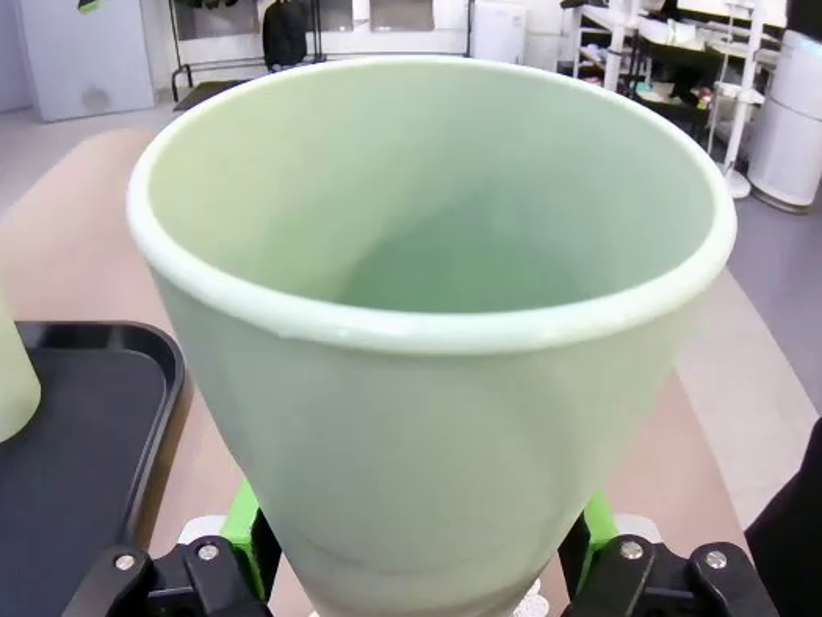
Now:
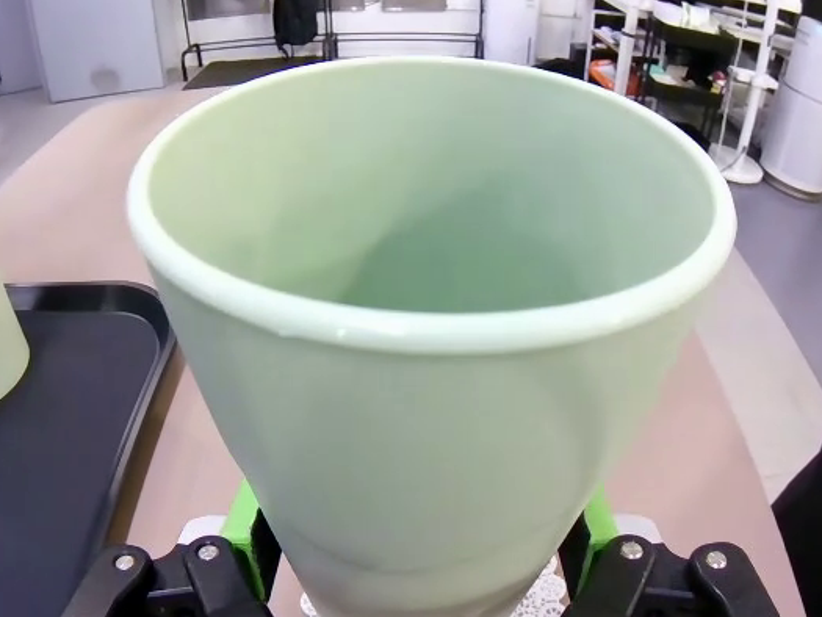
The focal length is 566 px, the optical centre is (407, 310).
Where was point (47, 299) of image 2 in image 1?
[55, 337]
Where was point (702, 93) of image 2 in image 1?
[688, 109]
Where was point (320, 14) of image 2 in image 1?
[309, 35]
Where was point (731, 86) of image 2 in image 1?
[718, 101]
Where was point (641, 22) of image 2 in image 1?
[627, 40]
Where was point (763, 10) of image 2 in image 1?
[748, 25]
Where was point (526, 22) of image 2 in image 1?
[514, 41]
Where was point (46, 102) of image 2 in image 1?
[37, 122]
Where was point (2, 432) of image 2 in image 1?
[18, 467]
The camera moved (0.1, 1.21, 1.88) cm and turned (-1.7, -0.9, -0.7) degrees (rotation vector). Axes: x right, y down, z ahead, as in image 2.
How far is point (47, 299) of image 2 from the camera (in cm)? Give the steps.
Match in image 1: (55, 337)
Lens distortion: too large to triangulate
Depth ≈ 31.2 cm
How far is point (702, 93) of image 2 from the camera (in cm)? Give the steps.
Match in image 1: (688, 109)
Lens distortion: too large to triangulate
Depth ≈ 212.0 cm
